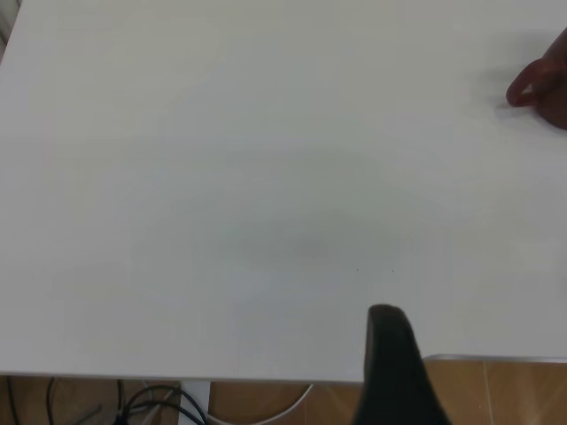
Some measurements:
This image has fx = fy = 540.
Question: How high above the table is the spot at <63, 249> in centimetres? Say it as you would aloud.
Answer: zero centimetres

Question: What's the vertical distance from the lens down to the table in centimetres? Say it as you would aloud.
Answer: forty-eight centimetres

